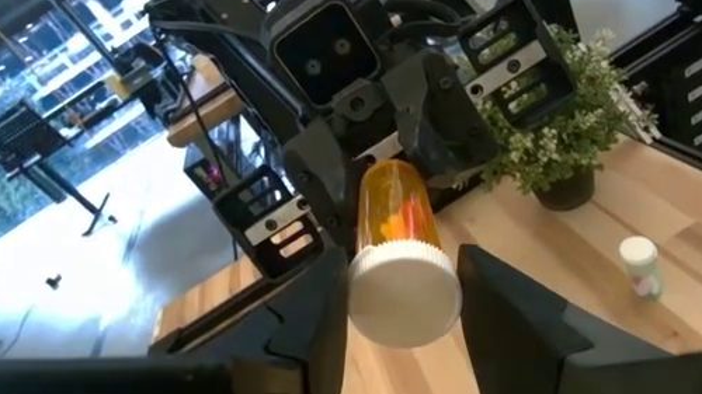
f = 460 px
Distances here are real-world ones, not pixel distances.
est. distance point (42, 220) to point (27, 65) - 1448 mm.
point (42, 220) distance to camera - 4288 mm.
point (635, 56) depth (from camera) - 642 mm.
